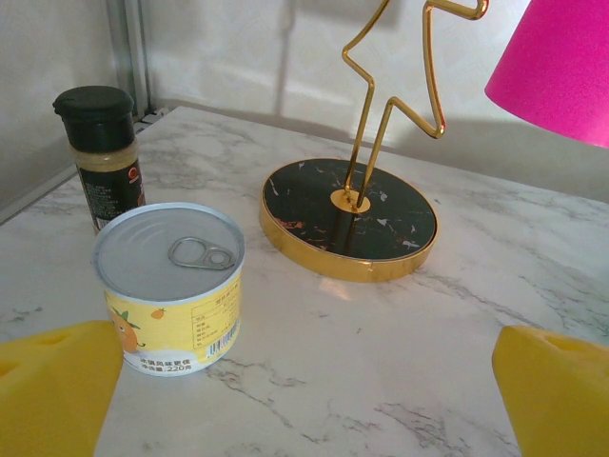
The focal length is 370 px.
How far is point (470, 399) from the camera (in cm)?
21.4
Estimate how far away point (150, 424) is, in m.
0.179
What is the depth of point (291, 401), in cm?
19.8
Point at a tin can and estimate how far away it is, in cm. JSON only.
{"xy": [172, 286], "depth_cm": 17.2}
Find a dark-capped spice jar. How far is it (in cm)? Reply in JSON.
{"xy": [100, 152], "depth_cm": 21.9}
